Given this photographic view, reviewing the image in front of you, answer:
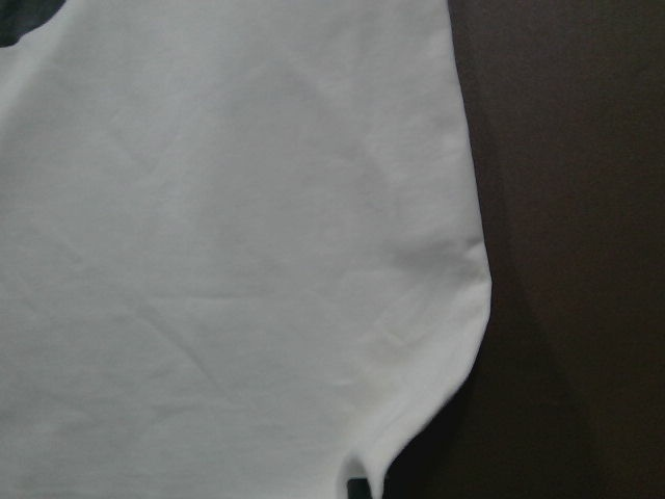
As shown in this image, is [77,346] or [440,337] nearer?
[440,337]

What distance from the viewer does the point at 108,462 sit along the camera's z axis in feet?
0.75

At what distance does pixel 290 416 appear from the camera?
0.671 feet

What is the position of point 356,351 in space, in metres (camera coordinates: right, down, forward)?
(0.009, 0.043, 0.197)

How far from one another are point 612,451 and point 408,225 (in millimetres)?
111

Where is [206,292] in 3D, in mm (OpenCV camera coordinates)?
(-57, 20, 215)

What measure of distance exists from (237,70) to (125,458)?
0.612 ft

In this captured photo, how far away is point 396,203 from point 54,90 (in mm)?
178

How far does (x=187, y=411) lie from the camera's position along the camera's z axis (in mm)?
217

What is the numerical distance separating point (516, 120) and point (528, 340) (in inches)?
3.30

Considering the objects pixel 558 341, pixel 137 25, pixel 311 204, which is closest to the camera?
pixel 558 341

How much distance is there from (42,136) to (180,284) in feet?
0.34

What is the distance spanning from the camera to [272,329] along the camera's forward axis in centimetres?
20.7

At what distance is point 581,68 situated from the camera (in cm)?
17.8

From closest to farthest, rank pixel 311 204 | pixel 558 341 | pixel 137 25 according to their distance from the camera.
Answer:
pixel 558 341, pixel 311 204, pixel 137 25

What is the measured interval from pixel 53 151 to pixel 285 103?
0.12 m

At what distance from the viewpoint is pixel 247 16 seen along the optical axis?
212 mm

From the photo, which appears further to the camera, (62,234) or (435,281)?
(62,234)

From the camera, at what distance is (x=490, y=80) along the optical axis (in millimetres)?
186

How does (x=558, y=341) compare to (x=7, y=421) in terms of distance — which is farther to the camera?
(x=7, y=421)

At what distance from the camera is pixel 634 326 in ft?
0.57

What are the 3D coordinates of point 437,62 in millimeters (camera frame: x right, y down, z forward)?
(41, -73, 191)

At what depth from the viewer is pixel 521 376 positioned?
18.2cm
